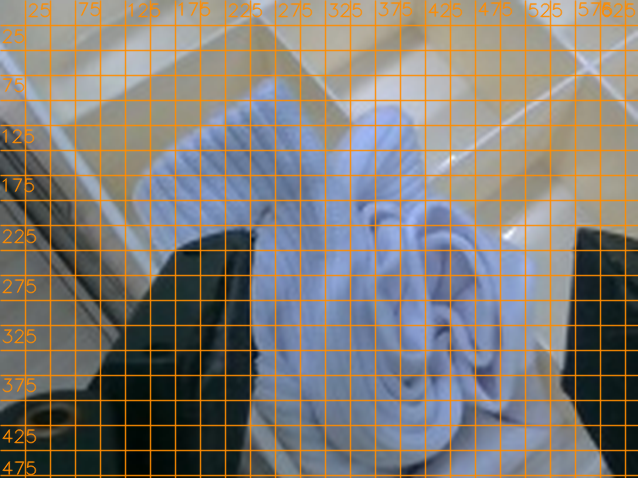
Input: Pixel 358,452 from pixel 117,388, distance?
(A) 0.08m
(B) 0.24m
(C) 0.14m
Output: A
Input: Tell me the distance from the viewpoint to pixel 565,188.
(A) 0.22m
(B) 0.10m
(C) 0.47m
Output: A
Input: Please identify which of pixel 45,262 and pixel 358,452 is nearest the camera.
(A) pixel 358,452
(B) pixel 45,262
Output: A
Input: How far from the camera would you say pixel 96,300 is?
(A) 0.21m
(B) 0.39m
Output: A
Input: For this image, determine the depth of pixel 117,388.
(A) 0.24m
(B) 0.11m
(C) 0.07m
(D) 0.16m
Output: C
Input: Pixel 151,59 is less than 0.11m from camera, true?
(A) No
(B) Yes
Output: A
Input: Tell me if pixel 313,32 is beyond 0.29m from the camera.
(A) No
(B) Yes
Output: A
